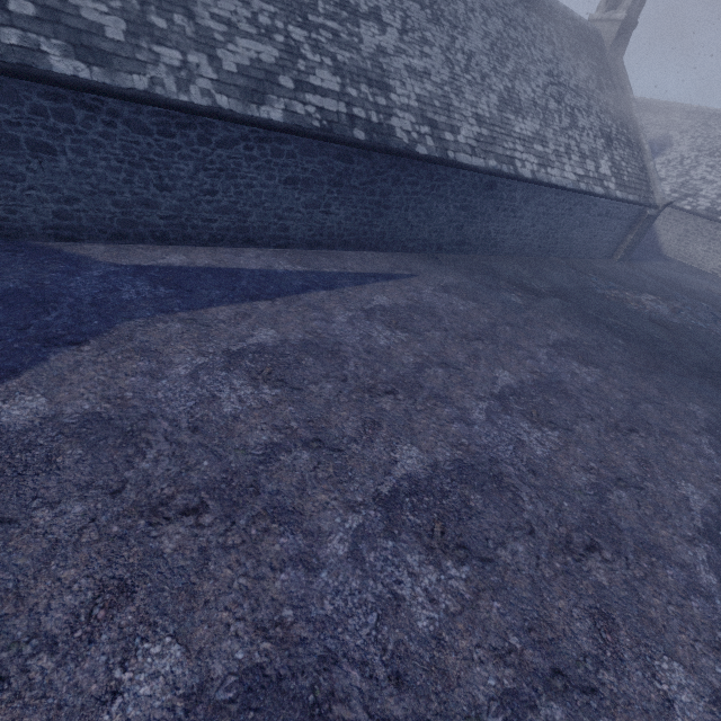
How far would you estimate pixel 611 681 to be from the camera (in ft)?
11.0

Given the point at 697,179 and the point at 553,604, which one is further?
the point at 697,179

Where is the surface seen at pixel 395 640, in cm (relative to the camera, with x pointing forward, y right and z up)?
(321, 32, -249)

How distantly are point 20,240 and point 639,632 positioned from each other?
1136cm

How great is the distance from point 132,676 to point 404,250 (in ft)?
37.9

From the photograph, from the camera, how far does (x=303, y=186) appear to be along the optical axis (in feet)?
29.9

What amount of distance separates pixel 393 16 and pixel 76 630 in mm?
14585

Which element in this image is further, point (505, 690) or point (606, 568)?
point (606, 568)

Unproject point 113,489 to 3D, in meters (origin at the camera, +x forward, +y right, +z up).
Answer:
(3.68, -2.53, -1.32)

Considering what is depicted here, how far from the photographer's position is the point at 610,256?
757 inches

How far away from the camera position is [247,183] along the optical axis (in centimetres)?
841

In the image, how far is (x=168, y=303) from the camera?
653cm

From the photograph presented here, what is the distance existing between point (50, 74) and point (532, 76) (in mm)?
15382

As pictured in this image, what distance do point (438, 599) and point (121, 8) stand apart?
10.7m

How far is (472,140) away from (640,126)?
44.5 ft

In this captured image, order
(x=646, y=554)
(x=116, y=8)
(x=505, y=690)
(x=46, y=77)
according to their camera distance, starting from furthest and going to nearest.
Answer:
(x=116, y=8) → (x=46, y=77) → (x=646, y=554) → (x=505, y=690)

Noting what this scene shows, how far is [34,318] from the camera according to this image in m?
5.42

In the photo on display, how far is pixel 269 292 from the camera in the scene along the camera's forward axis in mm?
7734

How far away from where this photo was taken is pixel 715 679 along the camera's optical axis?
3562 millimetres

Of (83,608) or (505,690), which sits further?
(505,690)

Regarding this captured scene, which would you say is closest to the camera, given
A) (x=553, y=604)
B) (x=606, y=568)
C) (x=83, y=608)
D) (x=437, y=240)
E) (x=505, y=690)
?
(x=83, y=608)

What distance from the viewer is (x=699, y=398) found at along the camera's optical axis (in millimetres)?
8453

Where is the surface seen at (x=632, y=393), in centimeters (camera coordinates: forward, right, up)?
(788, 594, -73)
